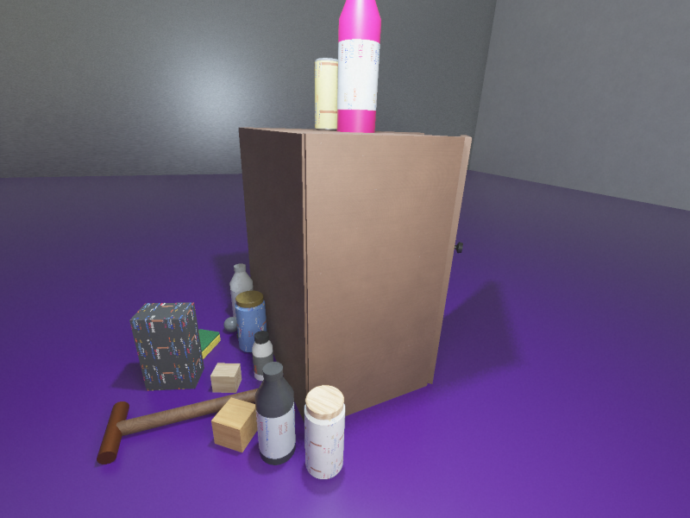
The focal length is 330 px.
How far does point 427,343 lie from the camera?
67.1 cm

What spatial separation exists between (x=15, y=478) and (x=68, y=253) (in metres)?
1.112

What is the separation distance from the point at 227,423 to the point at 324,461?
17.3cm

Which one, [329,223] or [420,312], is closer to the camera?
[329,223]

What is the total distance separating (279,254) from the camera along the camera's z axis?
611 millimetres

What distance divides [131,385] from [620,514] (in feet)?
2.888

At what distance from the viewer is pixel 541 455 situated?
573 mm

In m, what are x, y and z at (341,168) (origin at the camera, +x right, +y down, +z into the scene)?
(-0.005, -0.124, 0.458)

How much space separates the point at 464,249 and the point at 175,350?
1.287m

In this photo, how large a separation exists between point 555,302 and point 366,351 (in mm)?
811

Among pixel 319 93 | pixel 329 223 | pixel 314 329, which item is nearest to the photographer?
pixel 329 223

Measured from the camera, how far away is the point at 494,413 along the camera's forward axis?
656mm

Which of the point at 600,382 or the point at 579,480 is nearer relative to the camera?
the point at 579,480

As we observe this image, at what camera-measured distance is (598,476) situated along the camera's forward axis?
542 mm

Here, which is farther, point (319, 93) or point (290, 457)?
point (319, 93)

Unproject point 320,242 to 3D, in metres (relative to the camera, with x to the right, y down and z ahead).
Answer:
(-0.036, -0.024, 0.484)

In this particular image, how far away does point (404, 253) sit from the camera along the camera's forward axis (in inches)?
22.14

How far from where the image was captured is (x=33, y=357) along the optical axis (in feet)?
2.511

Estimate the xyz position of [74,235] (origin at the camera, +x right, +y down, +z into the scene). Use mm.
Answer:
(-1273, -112, 1570)

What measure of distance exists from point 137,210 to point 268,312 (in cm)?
171.4

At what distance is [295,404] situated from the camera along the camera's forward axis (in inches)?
26.03

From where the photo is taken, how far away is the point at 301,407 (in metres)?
0.624

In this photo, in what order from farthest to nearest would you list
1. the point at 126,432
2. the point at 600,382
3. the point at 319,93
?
the point at 600,382 > the point at 319,93 > the point at 126,432
